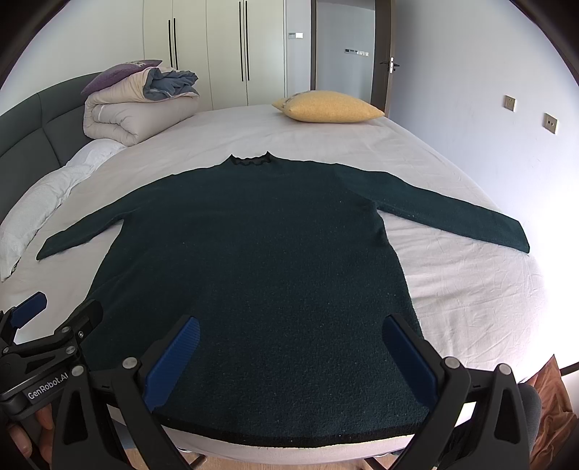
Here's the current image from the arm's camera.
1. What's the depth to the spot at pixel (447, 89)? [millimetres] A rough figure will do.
roughly 1145 millimeters
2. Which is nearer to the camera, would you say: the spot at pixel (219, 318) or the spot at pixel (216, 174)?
the spot at pixel (219, 318)
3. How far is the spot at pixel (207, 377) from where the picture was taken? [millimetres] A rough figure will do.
roughly 160 millimeters
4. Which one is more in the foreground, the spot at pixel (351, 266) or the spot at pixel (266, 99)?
the spot at pixel (351, 266)
